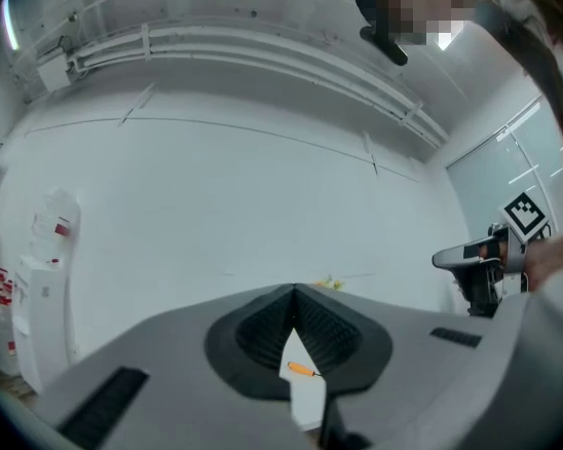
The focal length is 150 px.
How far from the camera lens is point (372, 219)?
115.3 cm

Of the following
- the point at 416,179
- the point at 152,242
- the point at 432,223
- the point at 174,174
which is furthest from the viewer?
the point at 416,179

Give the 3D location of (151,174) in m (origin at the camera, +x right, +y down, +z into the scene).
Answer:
(-0.852, -0.309, 0.818)

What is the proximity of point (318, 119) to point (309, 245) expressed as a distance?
4.505ft

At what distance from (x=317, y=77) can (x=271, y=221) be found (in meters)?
1.418

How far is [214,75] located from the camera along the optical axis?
124.9 cm

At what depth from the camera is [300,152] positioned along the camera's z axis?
45.75 inches

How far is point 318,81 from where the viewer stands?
3.565 ft

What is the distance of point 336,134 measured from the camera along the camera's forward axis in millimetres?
1422

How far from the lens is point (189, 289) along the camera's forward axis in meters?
0.720

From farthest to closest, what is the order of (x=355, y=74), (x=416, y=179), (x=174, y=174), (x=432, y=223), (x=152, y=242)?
(x=416, y=179) > (x=432, y=223) > (x=355, y=74) > (x=174, y=174) > (x=152, y=242)

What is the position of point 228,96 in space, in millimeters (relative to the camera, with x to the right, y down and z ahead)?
(-547, -1257, 1197)

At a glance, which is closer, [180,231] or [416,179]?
[180,231]

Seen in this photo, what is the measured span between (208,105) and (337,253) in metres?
1.645

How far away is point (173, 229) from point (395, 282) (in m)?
1.581

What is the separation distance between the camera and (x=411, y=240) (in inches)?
47.91

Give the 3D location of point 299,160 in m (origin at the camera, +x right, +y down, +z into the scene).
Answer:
(0.137, -0.500, 1.134)

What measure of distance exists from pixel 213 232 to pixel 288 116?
50.32 inches

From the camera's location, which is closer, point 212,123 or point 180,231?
point 180,231

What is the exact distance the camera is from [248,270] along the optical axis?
2.701 feet

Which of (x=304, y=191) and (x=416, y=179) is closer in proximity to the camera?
(x=304, y=191)

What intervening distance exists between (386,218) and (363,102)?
1.244 metres

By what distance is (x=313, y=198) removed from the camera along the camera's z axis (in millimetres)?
1060
